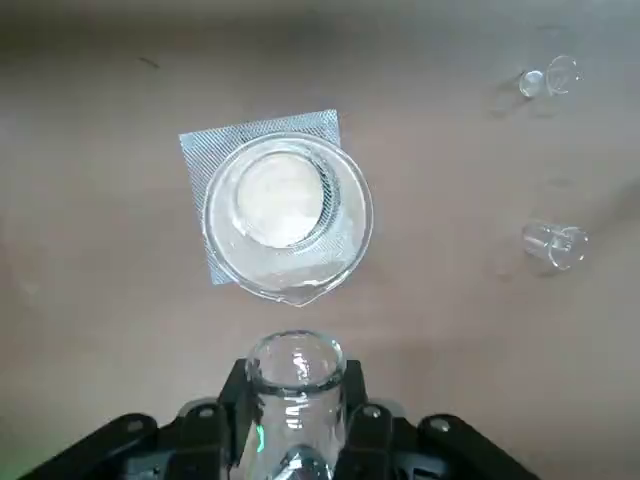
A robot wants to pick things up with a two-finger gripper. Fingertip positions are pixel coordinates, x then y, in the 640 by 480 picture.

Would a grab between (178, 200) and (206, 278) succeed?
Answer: No

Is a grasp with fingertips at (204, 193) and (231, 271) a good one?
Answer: Yes

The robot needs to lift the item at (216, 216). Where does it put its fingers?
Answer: [[197, 198], [235, 268]]

